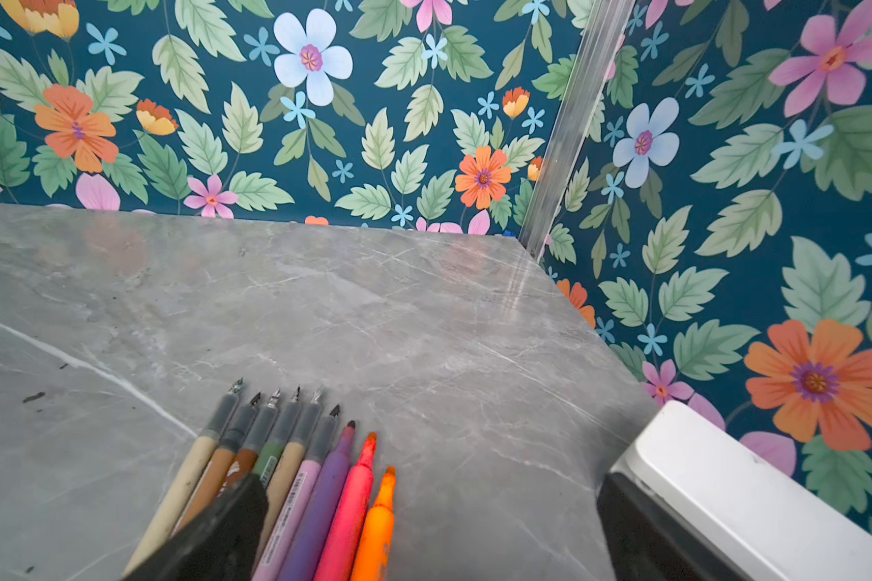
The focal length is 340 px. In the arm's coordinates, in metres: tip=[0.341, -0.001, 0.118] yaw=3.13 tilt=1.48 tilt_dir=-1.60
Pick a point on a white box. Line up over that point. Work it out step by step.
White box: at (739, 502)
Where the gripper would land: below the image
Offset right in the image ≈ 0.172 m
Offset up in the image ≈ 0.040 m
Image right, in the arm's axes = (cos(yaw), sin(yaw)) = (cos(3.13), sin(3.13)) = (-1.000, 0.012)
Image up, in the arm's axes = (-sin(yaw), cos(yaw)) = (-0.012, -1.000)
Move = offset right × image right + offset up × image up = 0.172 × (-1.000, 0.012) + 0.040 × (-0.012, -1.000) = (-0.172, -0.038) m
Target = tip + move = (0.341, -0.001) + (-0.172, -0.038) = (0.169, -0.039) m
Distance to move = √((-0.172)² + (-0.038)²) = 0.176 m
Lined up before moving (within 0.02 m)? 0.176 ≥ 0.02, so no
